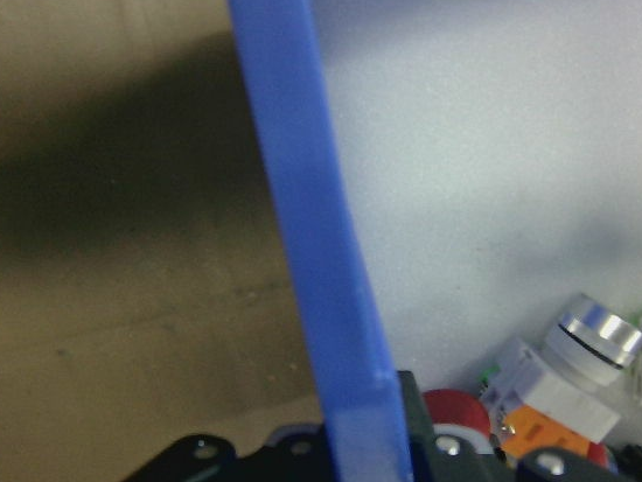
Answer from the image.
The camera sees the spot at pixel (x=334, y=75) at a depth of 24.5 centimeters.
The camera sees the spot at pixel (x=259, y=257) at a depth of 28.3 centimeters.
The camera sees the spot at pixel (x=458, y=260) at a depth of 28.3 centimeters.
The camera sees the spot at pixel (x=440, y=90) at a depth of 25.6 centimeters.
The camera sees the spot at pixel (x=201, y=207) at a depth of 27.3 centimeters.
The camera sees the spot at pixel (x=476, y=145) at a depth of 26.6 centimeters.
